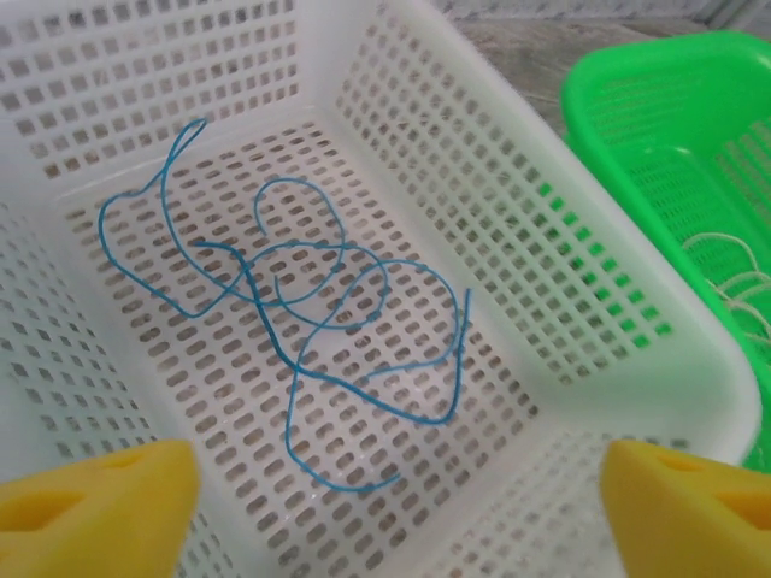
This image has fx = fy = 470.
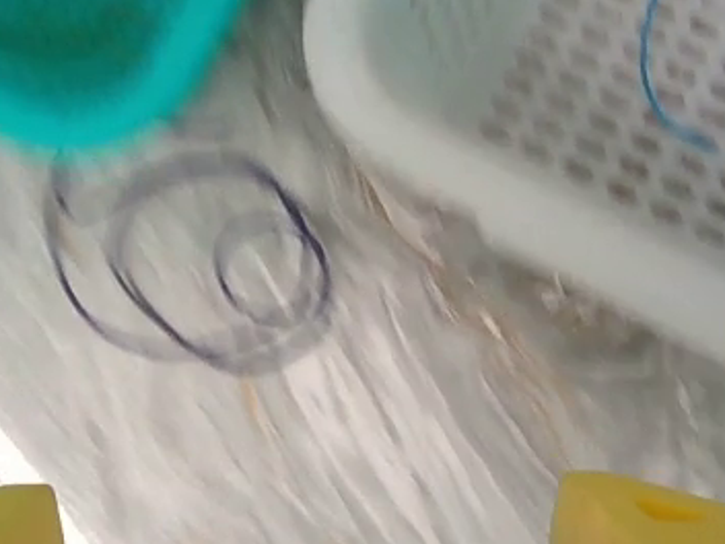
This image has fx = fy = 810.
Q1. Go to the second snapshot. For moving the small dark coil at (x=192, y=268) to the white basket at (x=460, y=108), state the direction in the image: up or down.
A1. up

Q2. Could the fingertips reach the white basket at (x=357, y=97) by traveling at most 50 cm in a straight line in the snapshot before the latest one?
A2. yep

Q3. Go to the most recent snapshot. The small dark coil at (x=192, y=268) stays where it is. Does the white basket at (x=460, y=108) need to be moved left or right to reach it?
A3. left

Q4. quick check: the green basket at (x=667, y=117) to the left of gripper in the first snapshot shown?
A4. nope

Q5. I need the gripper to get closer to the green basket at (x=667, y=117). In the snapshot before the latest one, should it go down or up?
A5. up

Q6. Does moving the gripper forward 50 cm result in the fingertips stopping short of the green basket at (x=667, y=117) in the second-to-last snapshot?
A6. nope

